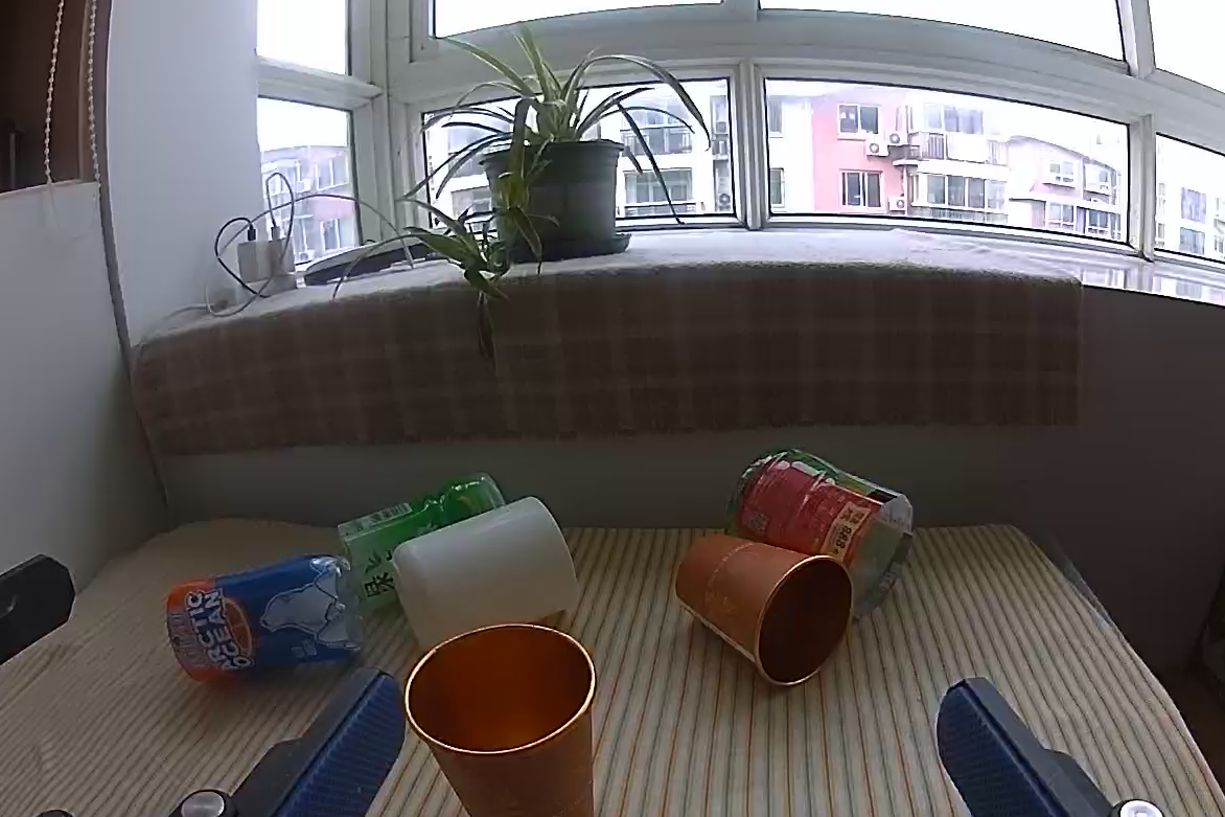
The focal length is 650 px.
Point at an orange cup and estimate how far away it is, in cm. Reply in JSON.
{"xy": [757, 600], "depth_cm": 31.1}
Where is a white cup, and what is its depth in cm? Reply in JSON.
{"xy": [490, 568], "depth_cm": 34.9}
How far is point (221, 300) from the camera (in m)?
0.634
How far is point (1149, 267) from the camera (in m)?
1.051
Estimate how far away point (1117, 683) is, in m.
0.294
